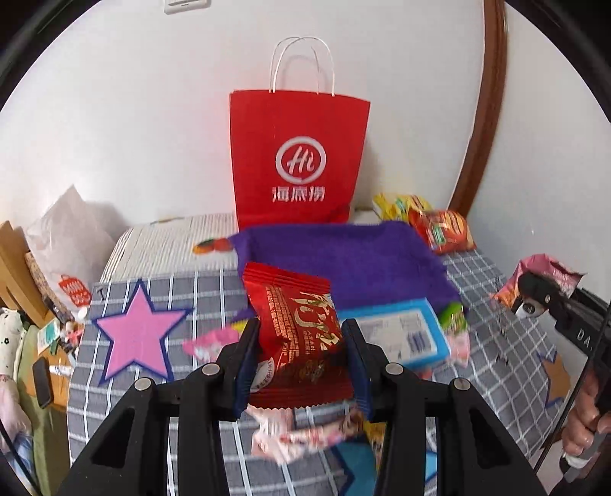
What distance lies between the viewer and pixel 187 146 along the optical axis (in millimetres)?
388

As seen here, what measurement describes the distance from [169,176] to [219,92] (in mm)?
203

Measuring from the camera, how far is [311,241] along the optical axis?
427 millimetres

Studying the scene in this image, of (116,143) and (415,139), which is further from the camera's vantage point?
(415,139)

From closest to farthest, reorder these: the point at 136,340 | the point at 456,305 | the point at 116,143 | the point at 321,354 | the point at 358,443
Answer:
1. the point at 321,354
2. the point at 358,443
3. the point at 136,340
4. the point at 456,305
5. the point at 116,143

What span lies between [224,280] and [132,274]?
18.5 centimetres

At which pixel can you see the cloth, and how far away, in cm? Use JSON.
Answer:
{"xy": [344, 256], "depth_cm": 42.1}

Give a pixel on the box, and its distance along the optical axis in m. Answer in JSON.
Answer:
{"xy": [401, 336], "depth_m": 0.244}

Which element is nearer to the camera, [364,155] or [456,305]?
[456,305]

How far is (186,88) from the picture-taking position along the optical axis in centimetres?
30.6

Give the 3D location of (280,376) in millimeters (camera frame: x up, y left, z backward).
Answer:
(-45, 8, -88)

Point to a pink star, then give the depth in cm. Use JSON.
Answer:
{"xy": [139, 332], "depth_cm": 26.9}

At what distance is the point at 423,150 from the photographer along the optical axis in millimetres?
525

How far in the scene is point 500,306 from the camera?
0.352 metres

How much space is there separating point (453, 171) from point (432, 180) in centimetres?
9.5

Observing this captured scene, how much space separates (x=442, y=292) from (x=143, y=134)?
636 mm

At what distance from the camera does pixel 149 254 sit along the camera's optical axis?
38.8 centimetres

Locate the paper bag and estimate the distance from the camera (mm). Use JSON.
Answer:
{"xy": [300, 160], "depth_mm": 360}

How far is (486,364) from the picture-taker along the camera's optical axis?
262 mm

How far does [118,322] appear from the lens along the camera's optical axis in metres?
0.271

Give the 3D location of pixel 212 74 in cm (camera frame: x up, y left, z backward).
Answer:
(35.2, 16.5, -30.4)
